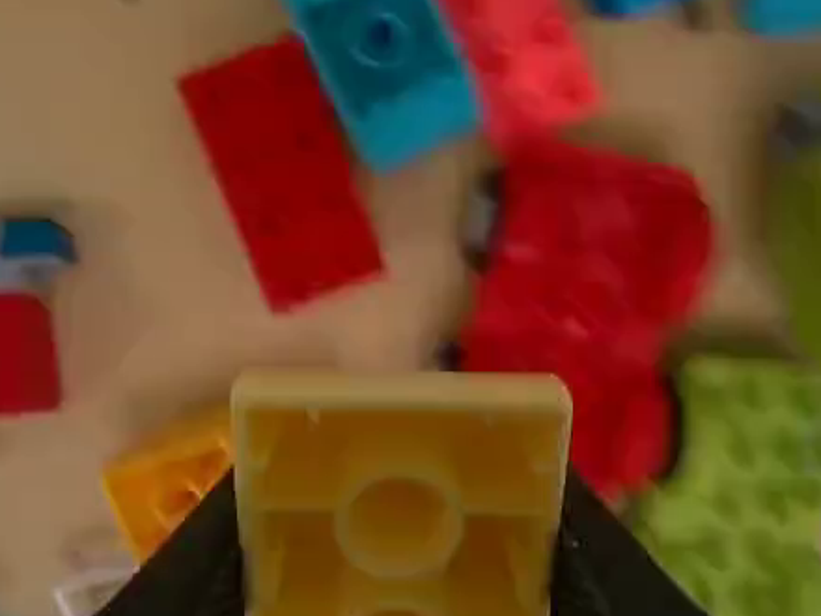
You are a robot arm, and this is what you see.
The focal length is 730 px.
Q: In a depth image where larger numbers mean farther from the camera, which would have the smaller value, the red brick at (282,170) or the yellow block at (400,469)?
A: the yellow block
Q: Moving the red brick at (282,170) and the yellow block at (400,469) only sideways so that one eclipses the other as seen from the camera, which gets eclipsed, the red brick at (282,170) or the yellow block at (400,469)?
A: the red brick
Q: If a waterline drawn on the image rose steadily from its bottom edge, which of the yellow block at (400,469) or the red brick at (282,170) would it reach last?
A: the red brick
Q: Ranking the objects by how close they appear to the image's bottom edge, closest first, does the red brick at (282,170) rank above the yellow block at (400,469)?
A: no
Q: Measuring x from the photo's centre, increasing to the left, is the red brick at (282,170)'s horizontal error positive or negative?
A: positive
